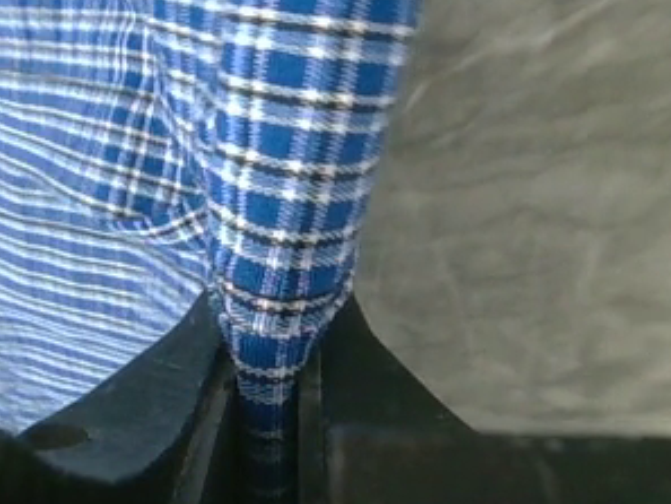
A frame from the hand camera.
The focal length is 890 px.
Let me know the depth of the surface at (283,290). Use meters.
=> 0.100
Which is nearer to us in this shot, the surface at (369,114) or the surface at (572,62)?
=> surface at (369,114)
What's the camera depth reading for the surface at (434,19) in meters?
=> 0.191
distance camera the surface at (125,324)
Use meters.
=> 0.245
